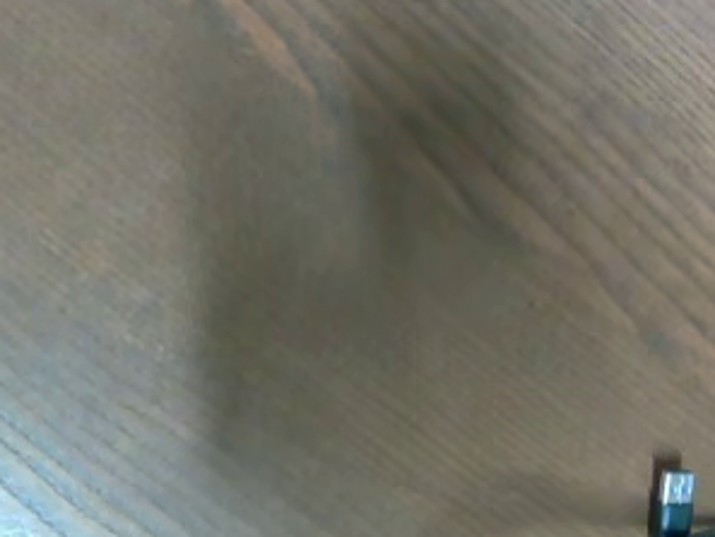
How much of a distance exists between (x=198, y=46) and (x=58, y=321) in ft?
0.370

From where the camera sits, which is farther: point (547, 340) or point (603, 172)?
point (603, 172)

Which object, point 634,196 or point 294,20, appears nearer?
point 294,20

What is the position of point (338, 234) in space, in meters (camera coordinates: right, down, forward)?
(-0.007, -0.012, 0.294)

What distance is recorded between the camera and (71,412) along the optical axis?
25.8 cm

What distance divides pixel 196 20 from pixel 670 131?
20.4 cm

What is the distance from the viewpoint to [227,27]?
297mm

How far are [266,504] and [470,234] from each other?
12.8cm

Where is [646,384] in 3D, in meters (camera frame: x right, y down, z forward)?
(0.117, 0.047, 0.317)

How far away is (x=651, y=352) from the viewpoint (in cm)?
32.0

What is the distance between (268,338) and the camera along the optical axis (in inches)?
11.01

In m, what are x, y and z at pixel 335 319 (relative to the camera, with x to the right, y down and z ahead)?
(-0.008, 0.019, 0.288)

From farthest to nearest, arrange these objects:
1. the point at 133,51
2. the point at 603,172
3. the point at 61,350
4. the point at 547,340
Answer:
the point at 603,172 → the point at 547,340 → the point at 133,51 → the point at 61,350

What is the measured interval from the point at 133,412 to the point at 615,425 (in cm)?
18.5

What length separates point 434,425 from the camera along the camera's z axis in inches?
11.42

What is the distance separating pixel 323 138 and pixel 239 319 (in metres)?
0.076

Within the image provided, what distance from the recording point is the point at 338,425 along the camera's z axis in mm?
281

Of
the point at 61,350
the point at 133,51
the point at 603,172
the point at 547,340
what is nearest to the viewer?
the point at 61,350

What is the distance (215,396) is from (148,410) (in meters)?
0.023

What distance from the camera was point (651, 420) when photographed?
31.4cm

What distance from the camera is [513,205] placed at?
316mm

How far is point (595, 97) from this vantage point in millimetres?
336

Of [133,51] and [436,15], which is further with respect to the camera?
[436,15]
